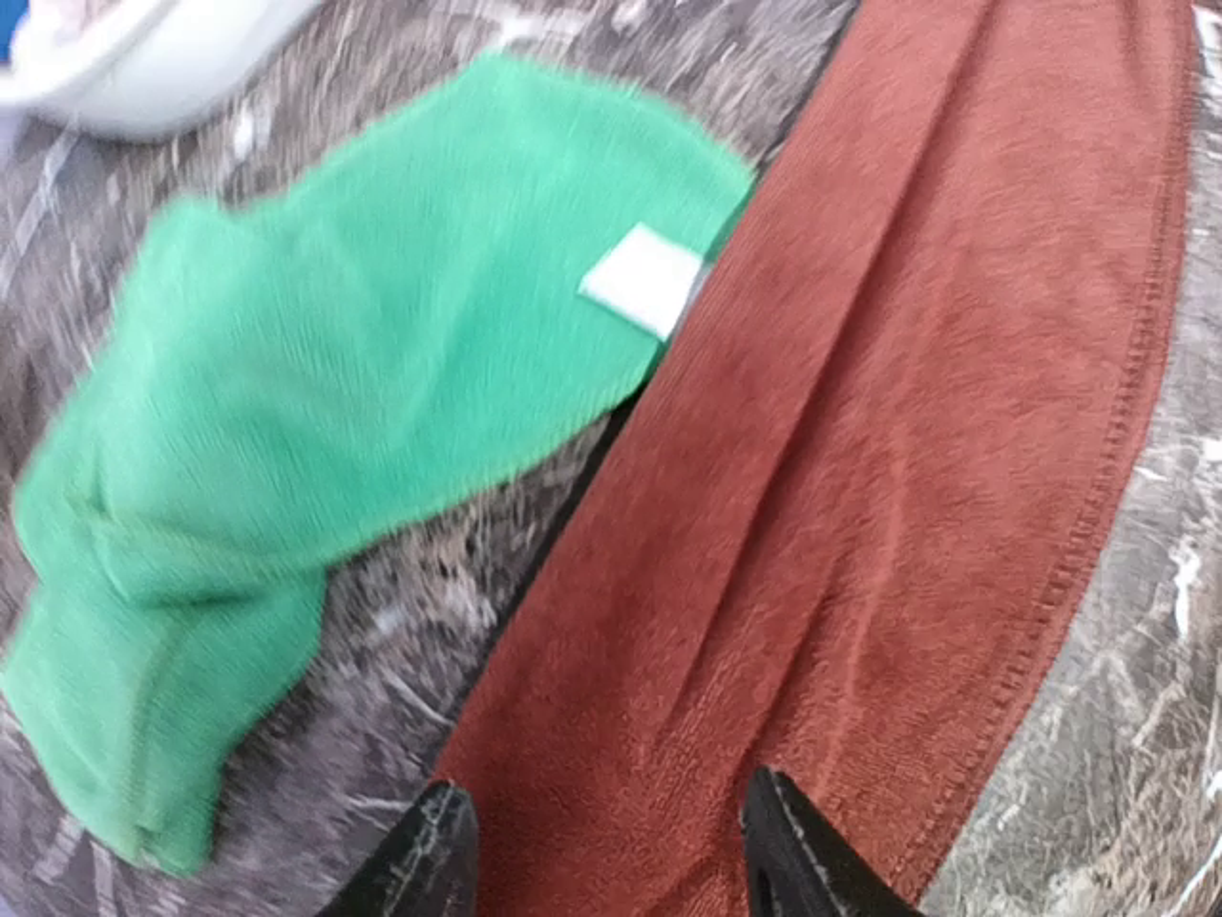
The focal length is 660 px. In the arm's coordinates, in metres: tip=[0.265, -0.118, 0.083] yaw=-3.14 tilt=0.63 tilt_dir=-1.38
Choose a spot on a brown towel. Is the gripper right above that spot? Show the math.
Brown towel: at (816, 572)
Spot straight below the gripper: (644, 726)
Gap right in the image ≈ 0.043 m
Gap up in the image ≈ 0.038 m
Image right, in the arm's axes = (cos(yaw), sin(yaw)) = (cos(-3.14), sin(-3.14)) = (-1.000, -0.002)
Image up, in the arm's axes = (-sin(yaw), cos(yaw)) = (0.002, -1.000)
Move = gap right × image right + gap up × image up = 0.043 × (-1.000, -0.002) + 0.038 × (0.002, -1.000) = (-0.043, -0.038) m
Goal = tip + move = (0.265, -0.118) + (-0.043, -0.038) = (0.222, -0.156) m
Distance to move = √((-0.043)² + (-0.038)²) = 0.057 m
Lined up (within 0.02 m)? 0.057 ≥ 0.02, so no
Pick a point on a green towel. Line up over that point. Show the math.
Green towel: at (337, 358)
Spot straight below the gripper: (644, 726)
Gap right in the image ≈ -0.076 m
Gap up in the image ≈ 0.094 m
Image right, in the arm's axes = (cos(yaw), sin(yaw)) = (cos(-3.14), sin(-3.14)) = (-1.000, -0.002)
Image up, in the arm's axes = (-sin(yaw), cos(yaw)) = (0.002, -1.000)
Move = gap right × image right + gap up × image up = -0.076 × (-1.000, -0.002) + 0.094 × (0.002, -1.000) = (0.076, -0.094) m
Goal = tip + move = (0.265, -0.118) + (0.076, -0.094) = (0.341, -0.212) m
Distance to move = √(0.076² + (-0.094)²) = 0.121 m
Lined up before moving (within 0.02 m)? 0.121 ≥ 0.02, so no
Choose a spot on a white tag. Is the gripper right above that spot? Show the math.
White tag: at (646, 277)
Spot straight below the gripper: (644, 726)
Gap right in the image ≈ 0.004 m
Gap up in the image ≈ 0.119 m
Image right, in the arm's axes = (cos(yaw), sin(yaw)) = (cos(-3.14), sin(-3.14)) = (-1.000, -0.002)
Image up, in the arm's axes = (-sin(yaw), cos(yaw)) = (0.002, -1.000)
Move = gap right × image right + gap up × image up = 0.004 × (-1.000, -0.002) + 0.119 × (0.002, -1.000) = (-0.004, -0.119) m
Goal = tip + move = (0.265, -0.118) + (-0.004, -0.119) = (0.261, -0.237) m
Distance to move = √((-0.004)² + (-0.119)²) = 0.119 m
Lined up (within 0.02 m)? 0.119 ≥ 0.02, so no
